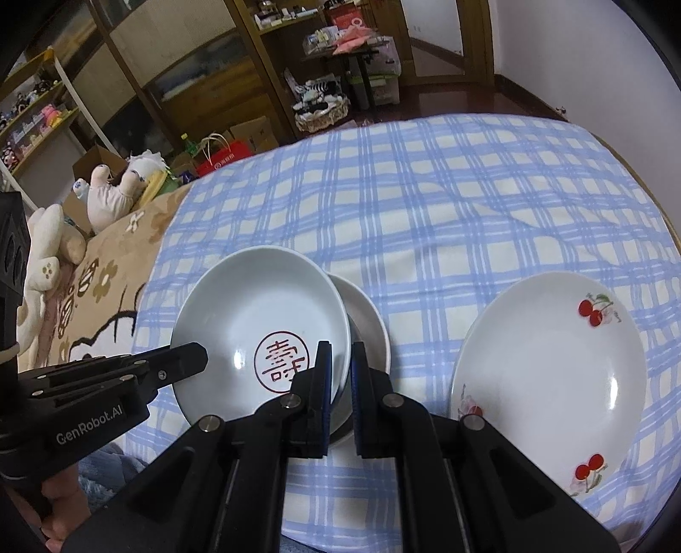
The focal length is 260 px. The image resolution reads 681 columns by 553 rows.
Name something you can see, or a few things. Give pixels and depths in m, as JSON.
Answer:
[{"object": "seal plate", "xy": [260, 311], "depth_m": 0.167}]

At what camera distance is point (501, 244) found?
0.689 ft

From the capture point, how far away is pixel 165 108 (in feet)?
3.290

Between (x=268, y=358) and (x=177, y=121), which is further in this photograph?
(x=177, y=121)

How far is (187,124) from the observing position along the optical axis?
1.127m

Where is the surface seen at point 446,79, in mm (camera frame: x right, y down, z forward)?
(786, -1496, 1388)

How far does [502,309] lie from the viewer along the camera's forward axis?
16.4cm

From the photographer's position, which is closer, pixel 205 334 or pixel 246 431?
pixel 246 431

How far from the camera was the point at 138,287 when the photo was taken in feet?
1.181

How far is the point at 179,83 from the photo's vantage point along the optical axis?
0.916m

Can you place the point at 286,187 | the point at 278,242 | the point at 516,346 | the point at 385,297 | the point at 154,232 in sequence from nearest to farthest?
the point at 516,346, the point at 385,297, the point at 278,242, the point at 286,187, the point at 154,232

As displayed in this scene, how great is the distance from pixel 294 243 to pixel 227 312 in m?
0.147

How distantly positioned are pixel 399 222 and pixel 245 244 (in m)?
0.200

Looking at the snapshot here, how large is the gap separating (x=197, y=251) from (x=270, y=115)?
1153 mm

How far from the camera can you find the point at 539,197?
0.759 feet

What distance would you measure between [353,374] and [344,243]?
184mm

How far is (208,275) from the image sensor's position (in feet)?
0.492

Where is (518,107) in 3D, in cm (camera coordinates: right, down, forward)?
(118.6, -116.1, 114.0)
